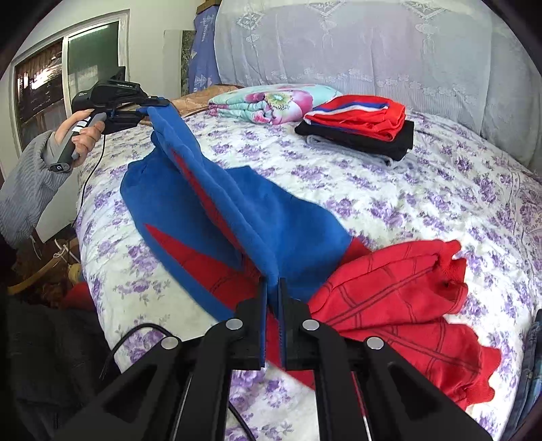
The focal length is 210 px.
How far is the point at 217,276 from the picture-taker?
183 mm

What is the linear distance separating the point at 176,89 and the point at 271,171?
1.856 metres

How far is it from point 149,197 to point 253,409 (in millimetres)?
304

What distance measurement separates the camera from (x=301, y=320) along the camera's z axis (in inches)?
3.26

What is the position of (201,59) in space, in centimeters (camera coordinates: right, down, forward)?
(-57.6, -140.0, 119.7)

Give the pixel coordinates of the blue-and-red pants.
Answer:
(237, 217)

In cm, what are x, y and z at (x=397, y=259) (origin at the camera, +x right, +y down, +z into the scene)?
(11.4, 2.5, 16.4)

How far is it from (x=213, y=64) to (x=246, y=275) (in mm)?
1647

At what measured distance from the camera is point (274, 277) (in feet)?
0.411

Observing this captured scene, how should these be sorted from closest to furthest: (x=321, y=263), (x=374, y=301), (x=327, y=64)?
(x=374, y=301) → (x=321, y=263) → (x=327, y=64)

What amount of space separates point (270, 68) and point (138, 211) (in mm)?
1072

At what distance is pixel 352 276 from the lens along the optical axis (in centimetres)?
15.5

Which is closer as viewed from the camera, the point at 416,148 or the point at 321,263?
the point at 321,263

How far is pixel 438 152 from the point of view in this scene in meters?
0.462

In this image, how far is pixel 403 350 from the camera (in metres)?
0.122

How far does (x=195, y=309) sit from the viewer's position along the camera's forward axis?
16.1 centimetres

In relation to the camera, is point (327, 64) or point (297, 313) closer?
point (297, 313)

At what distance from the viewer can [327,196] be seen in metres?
0.303

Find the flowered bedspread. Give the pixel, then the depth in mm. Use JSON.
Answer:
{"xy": [390, 204], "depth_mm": 303}
